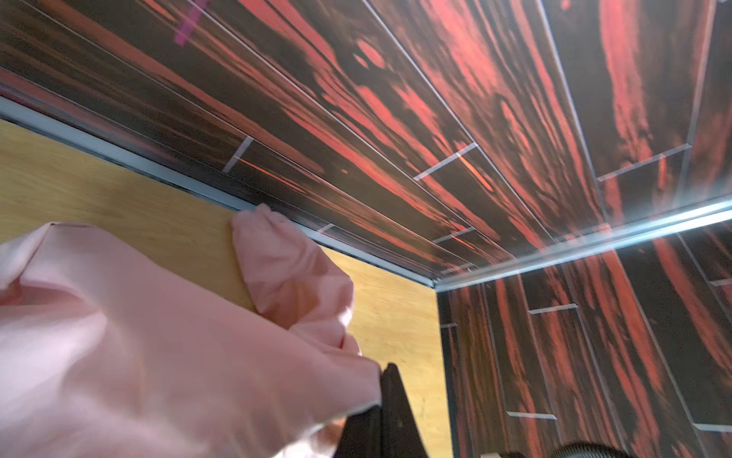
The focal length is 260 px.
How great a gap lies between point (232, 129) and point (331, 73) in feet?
0.541

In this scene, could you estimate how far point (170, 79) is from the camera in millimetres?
291

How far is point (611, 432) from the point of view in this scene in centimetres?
53.6

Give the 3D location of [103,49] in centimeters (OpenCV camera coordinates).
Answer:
(-28.3, -17.7, 26.5)

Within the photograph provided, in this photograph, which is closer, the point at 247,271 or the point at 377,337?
the point at 247,271

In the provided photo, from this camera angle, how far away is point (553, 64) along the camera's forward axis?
27.3cm

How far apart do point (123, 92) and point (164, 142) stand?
0.244 feet

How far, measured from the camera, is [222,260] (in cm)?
42.4

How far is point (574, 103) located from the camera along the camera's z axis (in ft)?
1.029

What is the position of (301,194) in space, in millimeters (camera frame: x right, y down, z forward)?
(-142, -68, 476)

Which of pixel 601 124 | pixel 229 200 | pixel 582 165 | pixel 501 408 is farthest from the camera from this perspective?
pixel 501 408

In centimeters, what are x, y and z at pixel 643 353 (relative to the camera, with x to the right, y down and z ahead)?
(56.2, 23.6, 54.1)

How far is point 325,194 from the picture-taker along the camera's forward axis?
47.4 cm

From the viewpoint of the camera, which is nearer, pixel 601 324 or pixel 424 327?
pixel 601 324

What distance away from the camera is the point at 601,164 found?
409 mm

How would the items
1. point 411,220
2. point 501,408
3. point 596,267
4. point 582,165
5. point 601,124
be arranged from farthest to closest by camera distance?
point 501,408
point 596,267
point 411,220
point 582,165
point 601,124

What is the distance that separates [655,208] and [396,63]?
0.624 metres

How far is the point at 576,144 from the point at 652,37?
13.4 centimetres

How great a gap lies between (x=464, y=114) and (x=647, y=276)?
0.601m

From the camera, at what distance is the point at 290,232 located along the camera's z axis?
0.454 m

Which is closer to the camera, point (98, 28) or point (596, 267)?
point (98, 28)

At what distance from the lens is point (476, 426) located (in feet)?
2.337

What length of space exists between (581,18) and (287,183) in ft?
1.370
